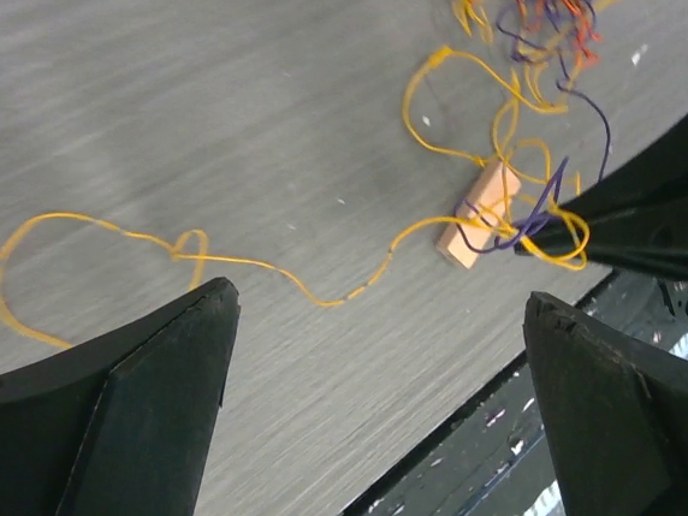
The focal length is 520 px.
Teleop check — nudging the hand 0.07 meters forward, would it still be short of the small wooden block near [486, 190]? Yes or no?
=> yes
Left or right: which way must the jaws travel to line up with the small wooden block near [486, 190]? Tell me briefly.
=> Right, no doubt.
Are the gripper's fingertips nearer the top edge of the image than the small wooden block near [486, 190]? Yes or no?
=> No.
